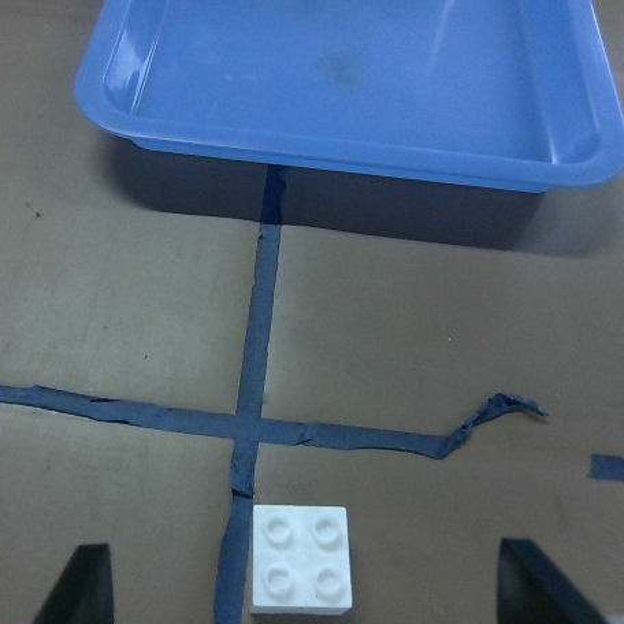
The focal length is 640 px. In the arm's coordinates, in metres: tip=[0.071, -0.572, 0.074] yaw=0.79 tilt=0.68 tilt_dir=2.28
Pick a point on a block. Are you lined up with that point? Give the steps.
Block: at (303, 561)
Going straight down, the gripper lands at: (284, 593)
Gap right in the image ≈ 0.007 m
Gap up in the image ≈ 0.010 m
Image right, in the arm's axes = (cos(yaw), sin(yaw)) = (cos(0.79), sin(0.79)) = (0.704, 0.710)
Image up, in the arm's axes = (-sin(yaw), cos(yaw)) = (-0.710, 0.704)
Move = gap right × image right + gap up × image up = 0.007 × (0.704, 0.710) + 0.010 × (-0.710, 0.704) = (-0.002, 0.012) m
Target = tip + move = (0.071, -0.572) + (-0.002, 0.012) = (0.069, -0.560) m
Length of the move = √((-0.002)² + 0.012²) = 0.012 m
Lined up (within 0.02 m)? 0.012 < 0.02, so yes
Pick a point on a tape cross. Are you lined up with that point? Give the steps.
Tape cross: at (249, 431)
Going straight down, the gripper lands at: (284, 593)
Gap right in the image ≈ -0.009 m
Gap up in the image ≈ 0.064 m
Image right, in the arm's axes = (cos(yaw), sin(yaw)) = (cos(0.79), sin(0.79)) = (0.704, 0.710)
Image up, in the arm's axes = (-sin(yaw), cos(yaw)) = (-0.710, 0.704)
Move = gap right × image right + gap up × image up = -0.009 × (0.704, 0.710) + 0.064 × (-0.710, 0.704) = (-0.052, 0.039) m
Target = tip + move = (0.071, -0.572) + (-0.052, 0.039) = (0.019, -0.533) m
Length of the move = √((-0.052)² + 0.039²) = 0.065 m
Lined up (within 0.02 m)? 0.065 ≥ 0.02, so no
